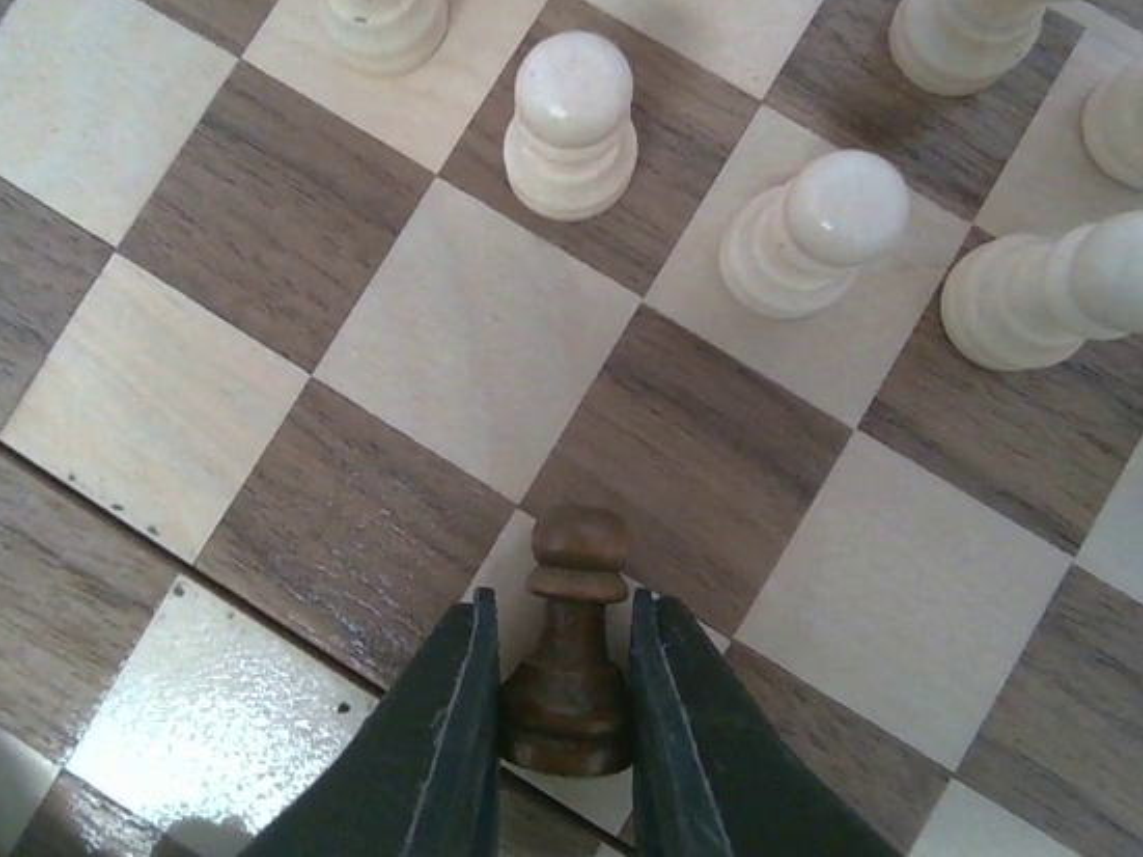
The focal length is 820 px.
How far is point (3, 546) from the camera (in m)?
0.102
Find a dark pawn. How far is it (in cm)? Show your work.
Location: (563, 721)
Opposite edges: (566, 509), (566, 775)
Size in pixels = 775 - 509 = 266 px
Physical size ~ 2.8 cm
Distance from the camera = focal length * physical size / size in pixels = 820 * 2.8 / 266 = 8.6 cm
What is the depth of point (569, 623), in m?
0.091
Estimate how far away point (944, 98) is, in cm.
10.3
